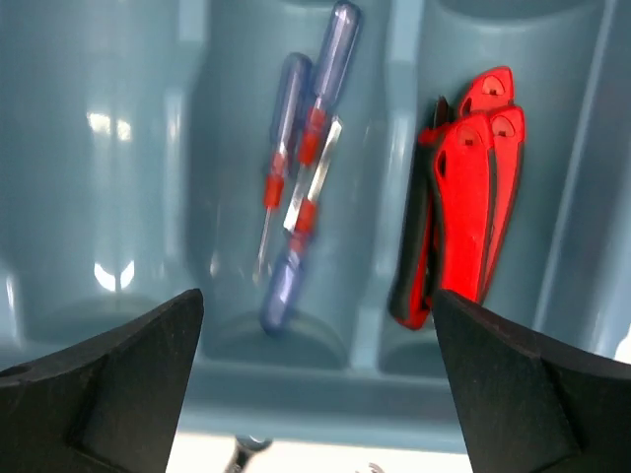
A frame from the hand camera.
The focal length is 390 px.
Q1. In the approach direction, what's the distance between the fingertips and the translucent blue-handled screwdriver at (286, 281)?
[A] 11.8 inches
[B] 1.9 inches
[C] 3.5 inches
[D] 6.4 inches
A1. [C]

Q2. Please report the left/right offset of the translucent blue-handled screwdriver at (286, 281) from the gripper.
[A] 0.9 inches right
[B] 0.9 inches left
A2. [B]

